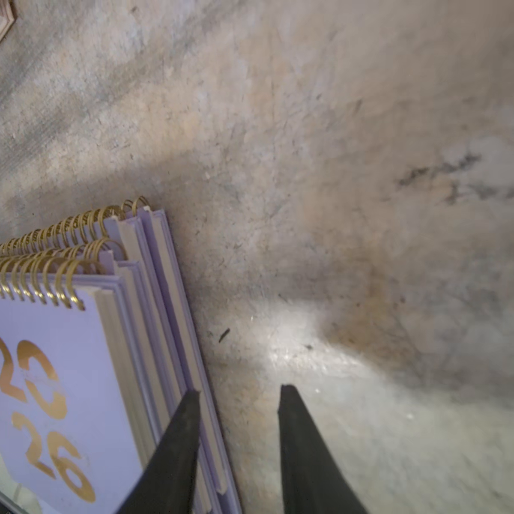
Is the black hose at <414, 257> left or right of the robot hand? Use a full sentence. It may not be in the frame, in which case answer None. None
Determine if the end effector, advanced 0.6 inches along its pointing direction, would still be short of the gold spirals at <46, 267>. It may not be in the frame, in which case answer None. Yes.
